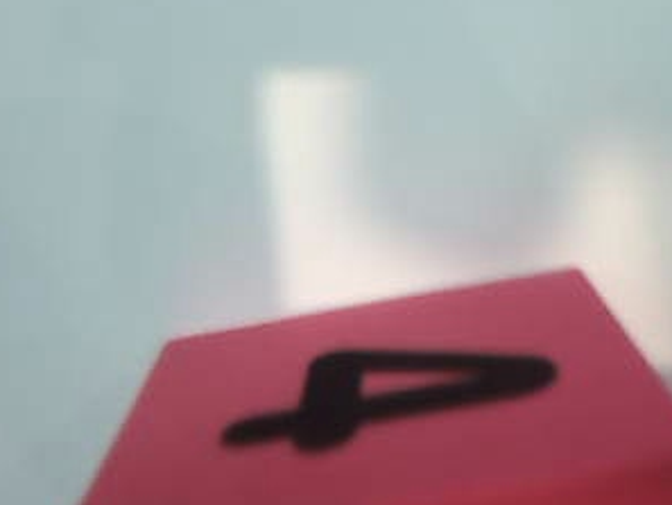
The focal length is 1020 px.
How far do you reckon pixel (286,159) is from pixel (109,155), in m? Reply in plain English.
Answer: The segment joining pixel (286,159) and pixel (109,155) has a length of 0.020 m.
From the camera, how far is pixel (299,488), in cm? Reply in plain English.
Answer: The z-distance from the camera to pixel (299,488) is 8.5 cm.
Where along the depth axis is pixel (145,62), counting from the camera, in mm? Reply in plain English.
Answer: Along the camera's viewing axis, pixel (145,62) is 120 mm out.
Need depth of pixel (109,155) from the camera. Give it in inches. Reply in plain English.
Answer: From where the picture was taken, pixel (109,155) is about 4.8 in away.
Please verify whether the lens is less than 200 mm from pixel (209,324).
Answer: Yes
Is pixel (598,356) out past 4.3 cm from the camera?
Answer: Yes
